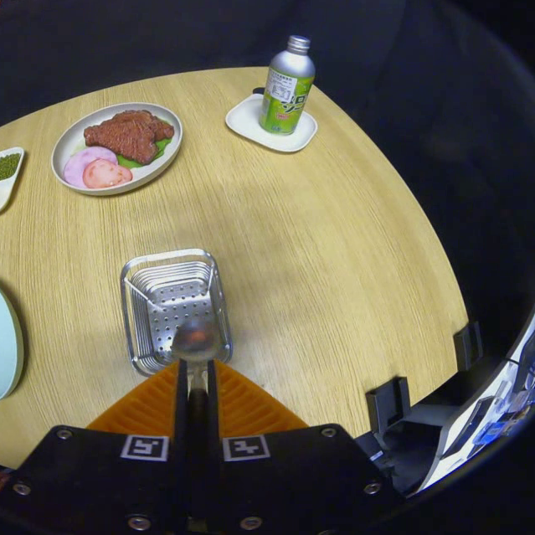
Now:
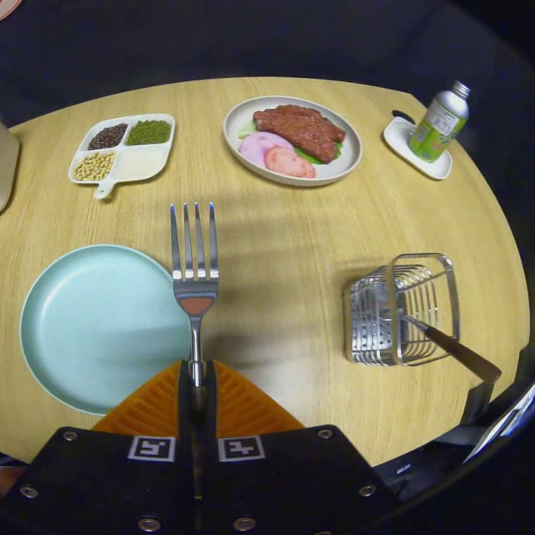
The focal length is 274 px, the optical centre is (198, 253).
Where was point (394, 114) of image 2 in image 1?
[255, 91]
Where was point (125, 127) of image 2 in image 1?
out of view
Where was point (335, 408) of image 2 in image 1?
hidden
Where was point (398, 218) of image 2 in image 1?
[226, 207]
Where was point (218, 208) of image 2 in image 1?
[46, 229]
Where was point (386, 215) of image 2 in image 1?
[209, 206]
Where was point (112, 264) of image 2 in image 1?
out of view
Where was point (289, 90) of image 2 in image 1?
[139, 94]
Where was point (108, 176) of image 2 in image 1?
out of view
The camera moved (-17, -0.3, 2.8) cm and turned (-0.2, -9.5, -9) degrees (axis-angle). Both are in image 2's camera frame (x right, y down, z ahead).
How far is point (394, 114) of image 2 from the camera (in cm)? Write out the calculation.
In image 1: (255, 91)
Lens distortion: too large to triangulate
Depth by eye ≈ 38.3 cm
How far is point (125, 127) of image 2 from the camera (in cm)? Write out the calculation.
In image 1: out of view, so can't triangulate
Depth by eye ≈ 42.1 cm
